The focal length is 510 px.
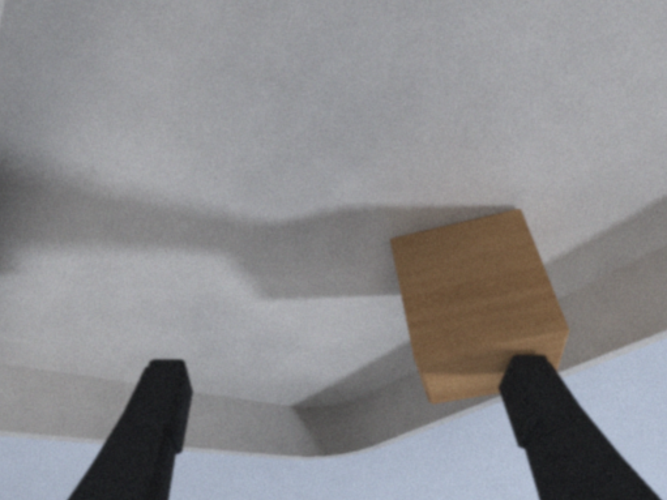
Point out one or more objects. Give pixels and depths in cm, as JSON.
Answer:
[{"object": "tray", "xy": [287, 171], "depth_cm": 10.8}, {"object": "block", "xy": [475, 303], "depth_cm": 11.5}]

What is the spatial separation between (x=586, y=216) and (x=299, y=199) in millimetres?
75

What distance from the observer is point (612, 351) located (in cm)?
15.1

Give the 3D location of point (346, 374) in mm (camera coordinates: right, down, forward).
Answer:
(5, 51, 207)

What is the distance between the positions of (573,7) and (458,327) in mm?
64

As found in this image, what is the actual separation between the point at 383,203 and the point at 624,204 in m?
0.062

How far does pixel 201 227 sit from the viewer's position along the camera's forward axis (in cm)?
12.0

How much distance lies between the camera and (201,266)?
0.134m

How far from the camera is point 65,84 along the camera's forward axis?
0.279ft

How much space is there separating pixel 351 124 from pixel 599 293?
10.5 cm

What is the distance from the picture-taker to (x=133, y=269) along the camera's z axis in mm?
131

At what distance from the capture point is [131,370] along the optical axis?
183 millimetres

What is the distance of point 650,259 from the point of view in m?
0.150

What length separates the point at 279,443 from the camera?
21.9 cm

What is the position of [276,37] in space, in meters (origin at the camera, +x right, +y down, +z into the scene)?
(-0.009, -0.035, 0.083)

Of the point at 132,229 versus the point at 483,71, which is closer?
the point at 483,71
